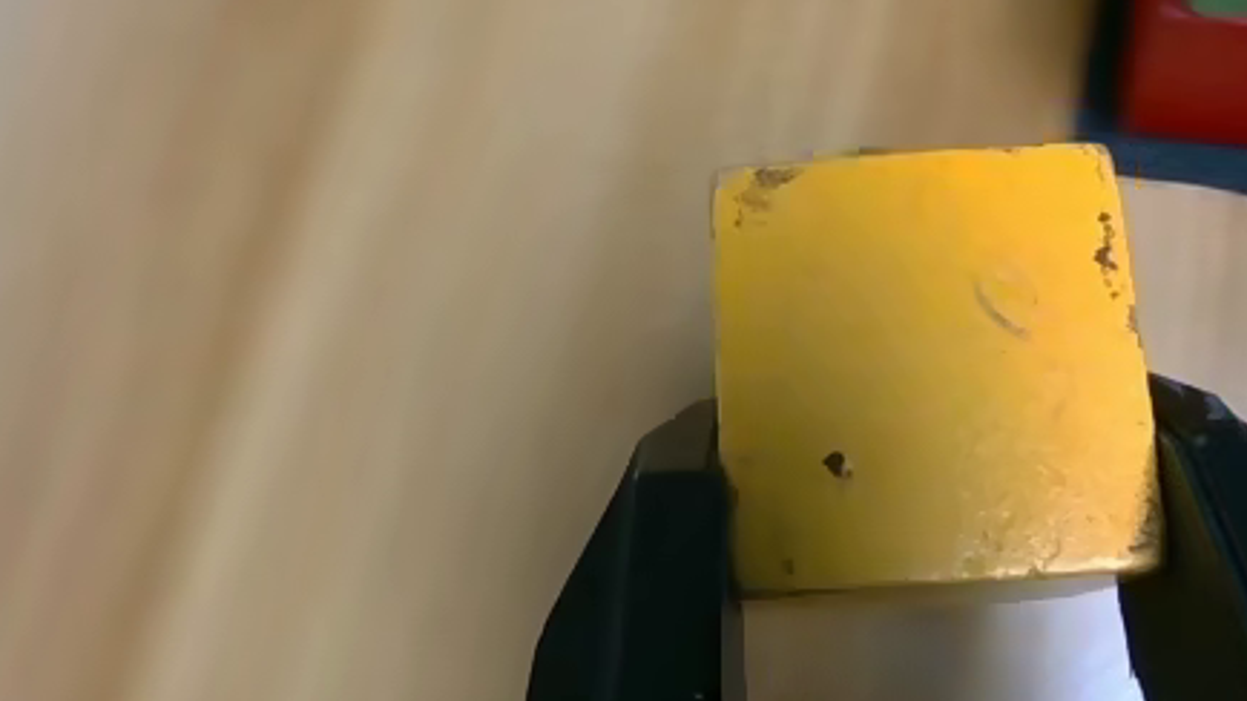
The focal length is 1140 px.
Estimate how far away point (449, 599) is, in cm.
19.3
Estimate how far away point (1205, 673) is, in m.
0.10
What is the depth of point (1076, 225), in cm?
11.3
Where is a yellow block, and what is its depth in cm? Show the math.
Position in the image: (940, 377)
Endpoints: (913, 154), (948, 583)
Apparent size = sqrt((948 - 913)**2 + (583 - 154)**2) = 430 px
True size ~ 4.4 cm
Depth = focal length * true size / apparent size = 1140 * 4.4 / 430 = 11.7 cm
